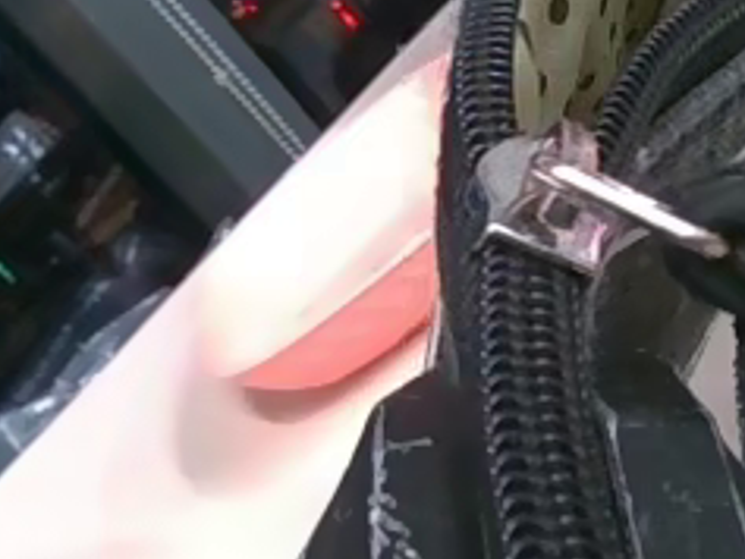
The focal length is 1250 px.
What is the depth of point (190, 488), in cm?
40.9
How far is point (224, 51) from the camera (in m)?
0.799
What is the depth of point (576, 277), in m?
0.076
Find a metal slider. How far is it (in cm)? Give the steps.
Pixel: (551, 202)
Edge pixels: (481, 161), (725, 254)
Size in the image = sqrt((725 - 481)^2 + (254 - 161)^2) = 261 px
Actual size: about 1.8 cm
Depth = focal length * actual size / size in the image = 1250 * 1.8 / 261 = 8.6 cm
